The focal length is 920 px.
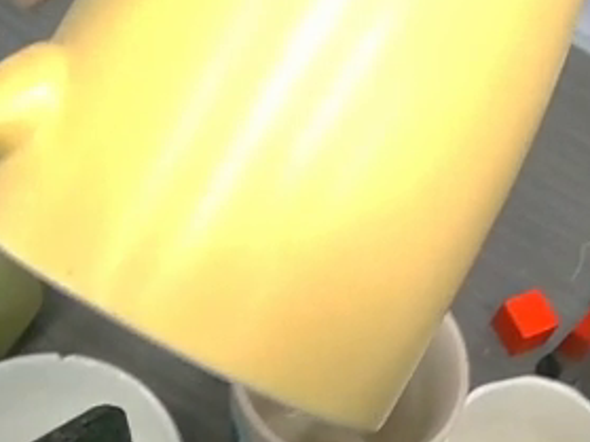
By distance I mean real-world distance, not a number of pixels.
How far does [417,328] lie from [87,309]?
1.268 ft

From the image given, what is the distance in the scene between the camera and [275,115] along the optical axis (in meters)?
0.12

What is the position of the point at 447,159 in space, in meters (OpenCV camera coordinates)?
(0.022, -0.009, 0.130)

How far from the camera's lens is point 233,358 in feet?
0.41

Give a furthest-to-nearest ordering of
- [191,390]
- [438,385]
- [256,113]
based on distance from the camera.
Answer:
[191,390], [438,385], [256,113]

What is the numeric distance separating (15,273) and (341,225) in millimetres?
323

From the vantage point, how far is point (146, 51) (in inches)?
5.05

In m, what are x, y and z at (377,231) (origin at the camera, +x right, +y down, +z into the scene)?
(0.012, 0.002, 0.127)

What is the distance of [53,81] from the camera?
0.440 feet

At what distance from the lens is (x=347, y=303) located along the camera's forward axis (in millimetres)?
128

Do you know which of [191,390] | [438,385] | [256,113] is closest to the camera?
[256,113]

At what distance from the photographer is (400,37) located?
0.411ft

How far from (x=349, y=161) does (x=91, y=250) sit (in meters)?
0.04

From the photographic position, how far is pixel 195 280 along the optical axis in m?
0.12

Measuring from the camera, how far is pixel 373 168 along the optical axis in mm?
125

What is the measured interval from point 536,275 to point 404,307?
1.433 ft

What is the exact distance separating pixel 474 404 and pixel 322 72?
0.28 metres

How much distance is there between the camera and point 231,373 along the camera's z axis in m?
0.13

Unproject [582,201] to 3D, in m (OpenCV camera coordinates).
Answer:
(0.189, -0.013, 0.588)

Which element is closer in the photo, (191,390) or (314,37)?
(314,37)

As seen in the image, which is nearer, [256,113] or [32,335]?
[256,113]

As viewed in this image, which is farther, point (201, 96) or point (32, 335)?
point (32, 335)

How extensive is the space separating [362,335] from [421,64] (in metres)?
0.04
